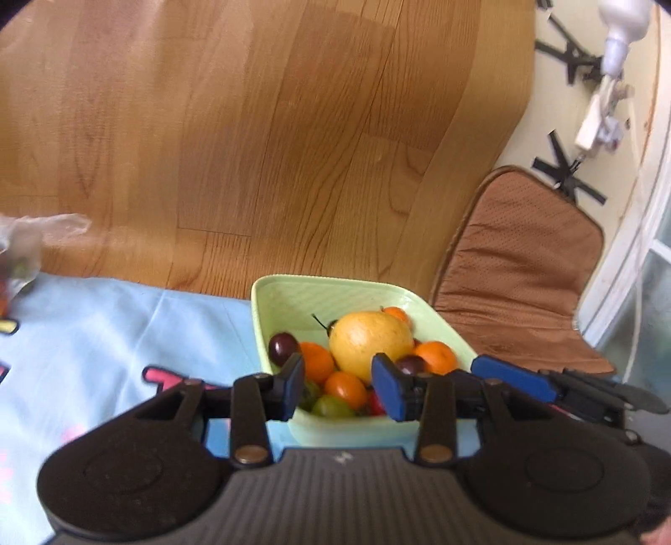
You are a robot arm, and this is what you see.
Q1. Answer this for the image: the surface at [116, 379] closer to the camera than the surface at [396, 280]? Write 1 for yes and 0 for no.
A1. 1

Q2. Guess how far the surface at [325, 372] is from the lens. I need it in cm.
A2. 22.0

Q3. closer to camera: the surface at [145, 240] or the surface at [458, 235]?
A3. surface at [145, 240]

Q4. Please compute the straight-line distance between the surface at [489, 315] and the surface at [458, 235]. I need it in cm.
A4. 13.5

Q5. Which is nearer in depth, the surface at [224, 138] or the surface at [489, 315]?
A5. surface at [224, 138]

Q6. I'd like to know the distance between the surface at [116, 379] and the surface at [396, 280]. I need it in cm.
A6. 34.6

